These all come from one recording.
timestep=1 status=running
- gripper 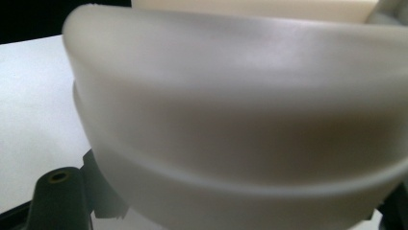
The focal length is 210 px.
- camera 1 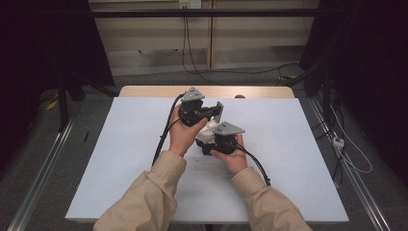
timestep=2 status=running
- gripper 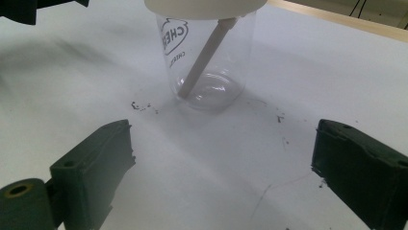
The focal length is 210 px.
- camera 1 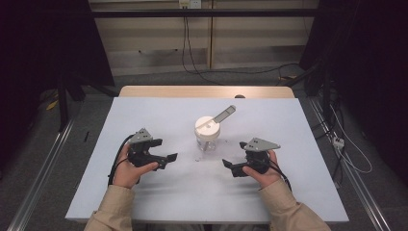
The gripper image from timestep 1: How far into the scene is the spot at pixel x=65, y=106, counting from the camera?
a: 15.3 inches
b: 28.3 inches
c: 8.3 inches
c
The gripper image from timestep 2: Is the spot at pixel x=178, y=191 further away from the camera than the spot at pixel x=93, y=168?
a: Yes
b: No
a
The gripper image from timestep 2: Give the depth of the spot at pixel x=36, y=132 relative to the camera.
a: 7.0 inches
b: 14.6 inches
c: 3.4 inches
a
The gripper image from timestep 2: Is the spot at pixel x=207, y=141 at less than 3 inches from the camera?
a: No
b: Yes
a
